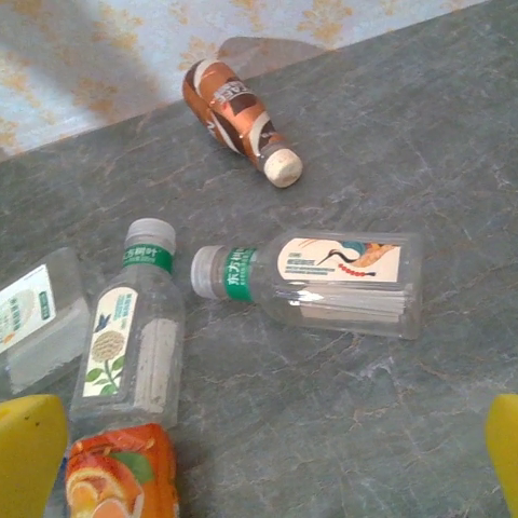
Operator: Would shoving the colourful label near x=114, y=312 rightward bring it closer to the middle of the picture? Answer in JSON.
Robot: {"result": "yes"}
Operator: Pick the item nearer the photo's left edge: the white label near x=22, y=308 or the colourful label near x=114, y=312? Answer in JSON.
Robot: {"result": "the white label"}
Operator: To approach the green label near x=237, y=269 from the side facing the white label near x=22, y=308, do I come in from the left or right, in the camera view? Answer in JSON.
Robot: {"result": "left"}
